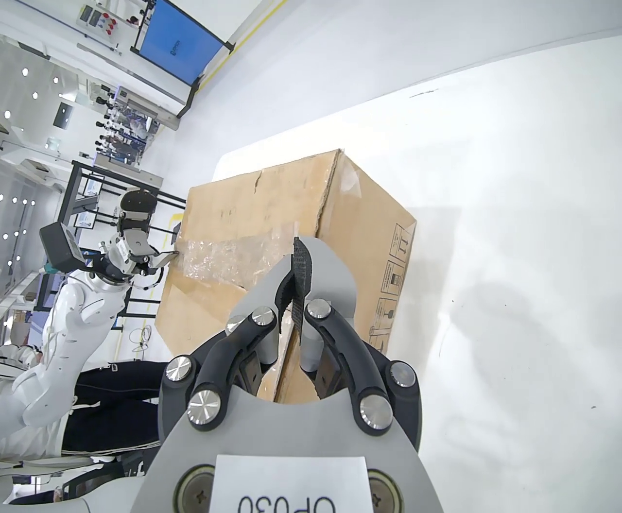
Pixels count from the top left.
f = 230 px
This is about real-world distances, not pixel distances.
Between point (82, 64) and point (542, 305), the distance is 4803 mm.
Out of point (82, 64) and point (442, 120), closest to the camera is point (442, 120).
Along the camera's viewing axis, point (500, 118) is 223 mm out.
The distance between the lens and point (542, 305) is 175 mm.
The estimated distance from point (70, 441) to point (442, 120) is 1318 mm.
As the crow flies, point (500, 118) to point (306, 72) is 1889 mm.
